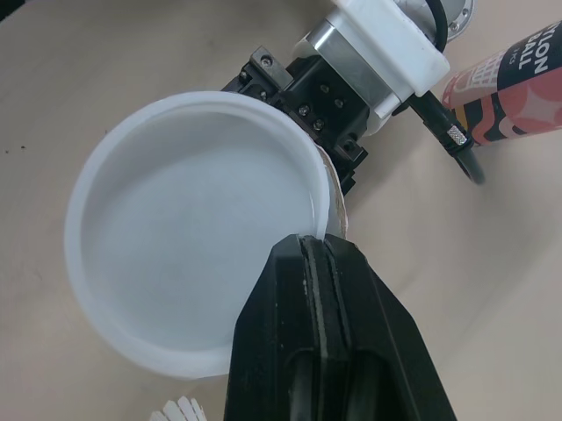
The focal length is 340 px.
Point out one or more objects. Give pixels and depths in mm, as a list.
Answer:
- round white plastic lid (183,272): 102 mm

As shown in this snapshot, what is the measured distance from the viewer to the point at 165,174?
10.2 centimetres

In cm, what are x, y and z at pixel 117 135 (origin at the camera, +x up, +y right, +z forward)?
(2.0, -4.3, 8.9)

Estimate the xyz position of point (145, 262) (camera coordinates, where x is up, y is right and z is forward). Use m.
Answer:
(-0.014, -0.040, 0.100)

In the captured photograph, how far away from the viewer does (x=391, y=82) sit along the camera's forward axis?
10.8cm

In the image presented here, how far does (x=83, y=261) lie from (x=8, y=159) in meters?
0.155

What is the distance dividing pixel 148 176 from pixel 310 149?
4.8cm

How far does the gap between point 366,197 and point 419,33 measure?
0.530 feet

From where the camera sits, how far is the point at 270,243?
0.103 meters

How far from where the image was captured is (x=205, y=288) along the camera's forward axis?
4.01 inches

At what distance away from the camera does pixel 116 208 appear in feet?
0.320

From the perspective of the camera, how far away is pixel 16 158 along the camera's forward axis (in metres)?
0.195

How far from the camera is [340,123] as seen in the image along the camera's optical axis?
159 mm

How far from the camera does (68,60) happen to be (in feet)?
0.663

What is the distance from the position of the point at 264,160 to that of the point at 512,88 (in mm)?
188

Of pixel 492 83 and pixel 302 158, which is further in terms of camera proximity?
pixel 492 83

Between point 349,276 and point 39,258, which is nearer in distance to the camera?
point 349,276
